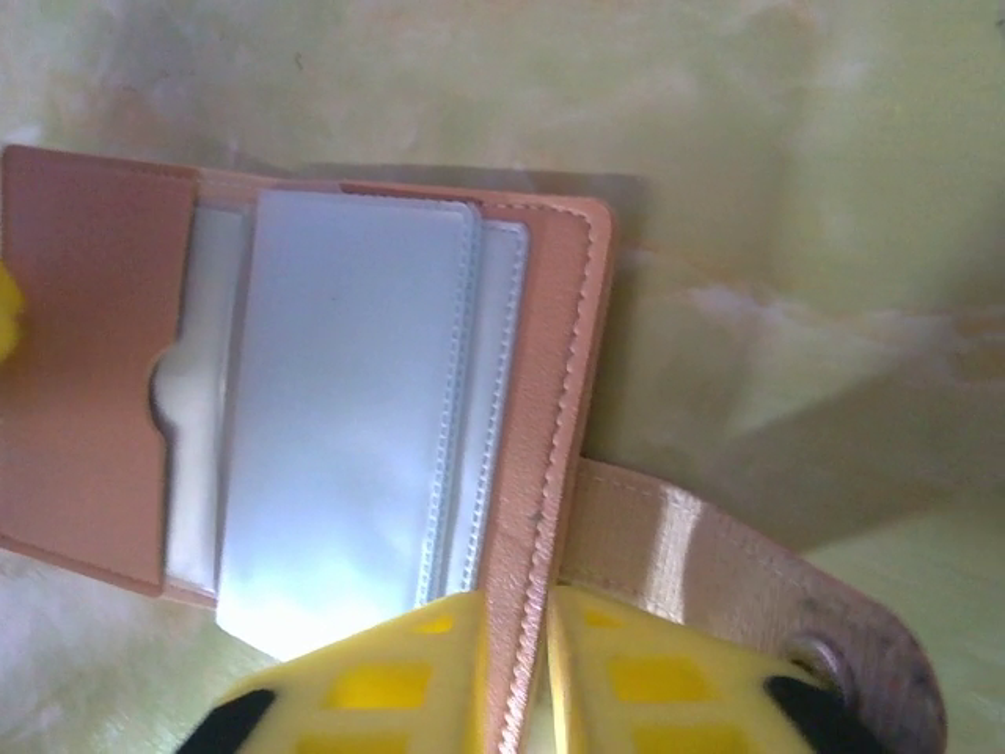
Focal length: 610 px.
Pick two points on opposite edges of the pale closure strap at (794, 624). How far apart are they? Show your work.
Real size: about 5.3 cm
Opposite edges: (571, 509), (941, 700)
Size in pixels = sqrt((941 - 571)^2 + (700 - 509)^2) = 416 px
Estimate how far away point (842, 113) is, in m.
0.08
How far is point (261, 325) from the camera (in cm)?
12.4
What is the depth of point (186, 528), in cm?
14.6
